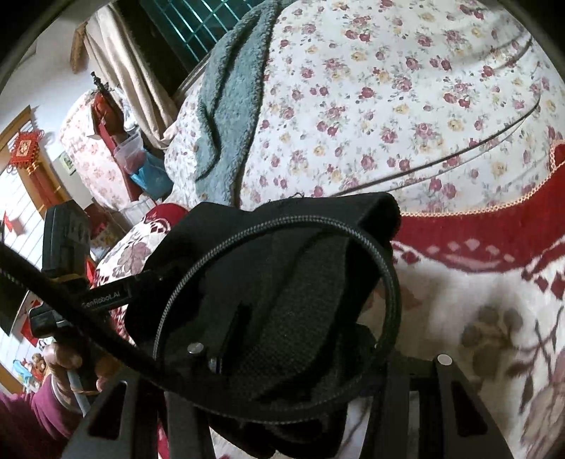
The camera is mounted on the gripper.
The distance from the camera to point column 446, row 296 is 16.5 centimetres.
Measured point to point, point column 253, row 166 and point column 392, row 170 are 34.1 centimetres apart.
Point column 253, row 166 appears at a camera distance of 51.4 centimetres.
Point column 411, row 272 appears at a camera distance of 21.1 centimetres.
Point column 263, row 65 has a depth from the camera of 37.9 centimetres.
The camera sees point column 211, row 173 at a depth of 62.0 centimetres.
